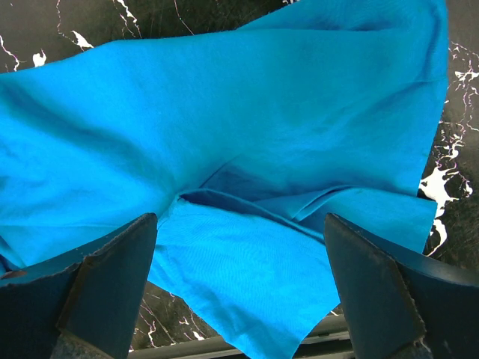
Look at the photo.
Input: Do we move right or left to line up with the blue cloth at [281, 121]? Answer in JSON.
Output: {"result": "right"}
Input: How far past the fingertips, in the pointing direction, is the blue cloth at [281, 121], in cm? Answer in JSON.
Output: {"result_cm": 6.6}
